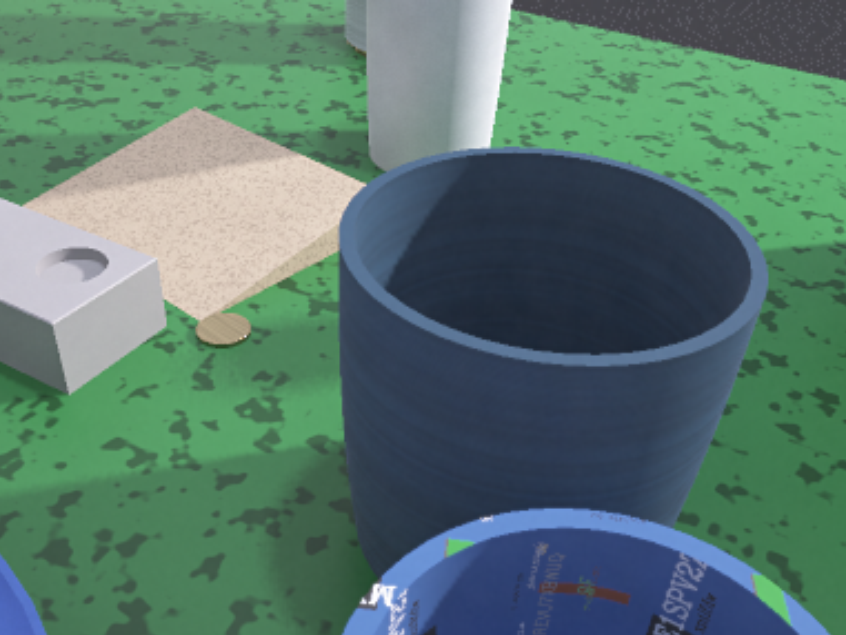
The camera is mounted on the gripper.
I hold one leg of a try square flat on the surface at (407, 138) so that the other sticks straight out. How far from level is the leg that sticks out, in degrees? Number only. 3
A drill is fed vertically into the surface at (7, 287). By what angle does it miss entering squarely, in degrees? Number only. 1
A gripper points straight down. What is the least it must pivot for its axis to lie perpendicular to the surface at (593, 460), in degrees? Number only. 89
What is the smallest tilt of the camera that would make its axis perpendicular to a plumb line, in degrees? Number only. 34
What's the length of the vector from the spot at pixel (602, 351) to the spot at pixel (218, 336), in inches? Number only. 5
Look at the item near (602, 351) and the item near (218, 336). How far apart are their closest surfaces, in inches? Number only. 3
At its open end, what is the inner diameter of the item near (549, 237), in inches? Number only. 3
